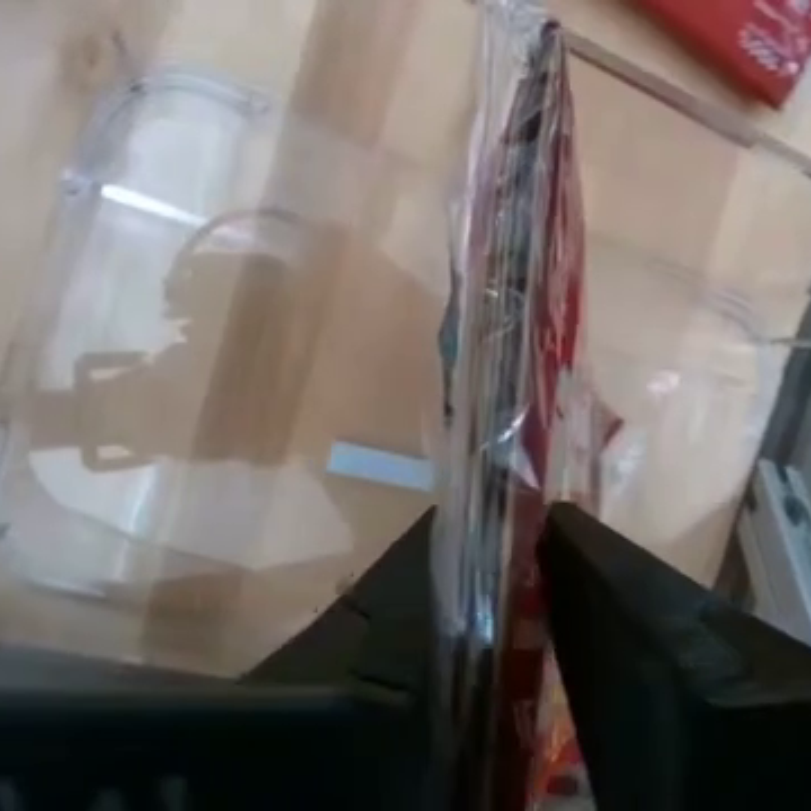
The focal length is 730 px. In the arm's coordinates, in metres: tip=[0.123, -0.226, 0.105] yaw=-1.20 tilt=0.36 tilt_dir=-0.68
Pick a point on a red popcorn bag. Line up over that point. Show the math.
Red popcorn bag: at (510, 406)
Where the gripper would land: (348, 413)
Error right in the picture ~ -0.004 m
Error up in the picture ~ 0.022 m
Picture right, in the arm's axes = (cos(yaw), sin(yaw)) = (cos(-1.20), sin(-1.20)) = (0.362, -0.932)
Picture up, in the arm's axes = (-sin(yaw), cos(yaw)) = (0.932, 0.362)
Move = error right * picture right + error up * picture up = -0.004 * (0.362, -0.932) + 0.022 * (0.932, 0.362) = (0.019, 0.012) m
Goal = tip + move = (0.123, -0.226) + (0.019, 0.012) = (0.142, -0.214) m
Distance to move = sqrt(0.019**2 + 0.012**2) = 0.022 m
Lined up before the move (within 0.02 m)? 0.022 >= 0.02, so no
